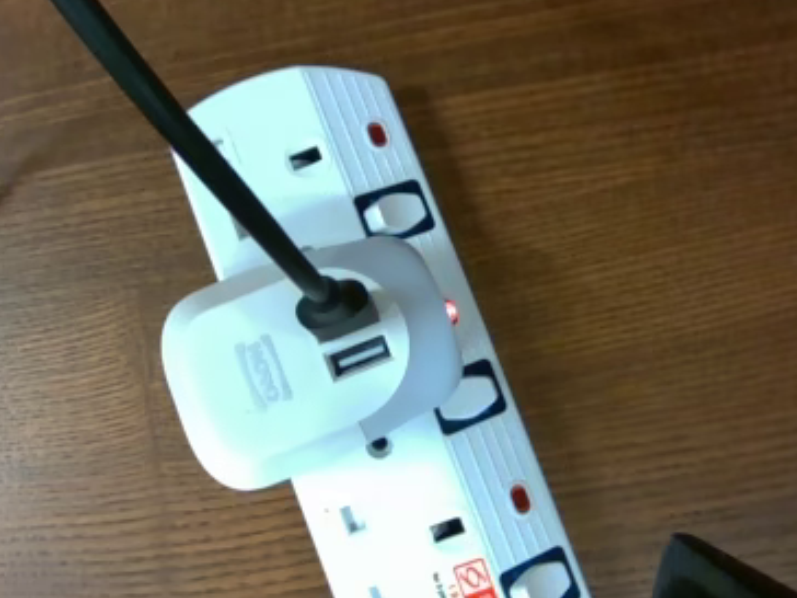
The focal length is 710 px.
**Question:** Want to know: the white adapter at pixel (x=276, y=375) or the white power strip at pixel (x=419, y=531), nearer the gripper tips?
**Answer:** the white adapter

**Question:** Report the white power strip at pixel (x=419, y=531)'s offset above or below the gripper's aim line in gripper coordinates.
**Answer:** 6.2 cm down

